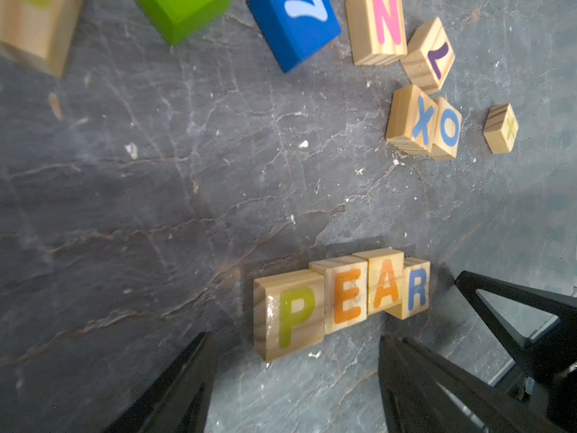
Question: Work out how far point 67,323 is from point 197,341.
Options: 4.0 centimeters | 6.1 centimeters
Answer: 4.0 centimeters

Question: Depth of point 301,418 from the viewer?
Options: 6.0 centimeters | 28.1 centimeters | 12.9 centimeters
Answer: 12.9 centimeters

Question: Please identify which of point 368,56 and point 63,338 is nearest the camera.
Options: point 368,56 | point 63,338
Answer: point 63,338

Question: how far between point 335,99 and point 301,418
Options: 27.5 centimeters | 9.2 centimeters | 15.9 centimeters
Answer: 15.9 centimeters

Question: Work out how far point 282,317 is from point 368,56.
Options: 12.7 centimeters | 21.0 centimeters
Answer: 12.7 centimeters

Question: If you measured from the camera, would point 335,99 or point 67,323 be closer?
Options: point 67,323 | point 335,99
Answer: point 67,323

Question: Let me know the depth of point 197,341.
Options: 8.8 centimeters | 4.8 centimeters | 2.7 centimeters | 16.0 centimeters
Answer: 8.8 centimeters

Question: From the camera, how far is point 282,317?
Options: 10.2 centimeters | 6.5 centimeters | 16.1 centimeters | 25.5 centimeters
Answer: 10.2 centimeters

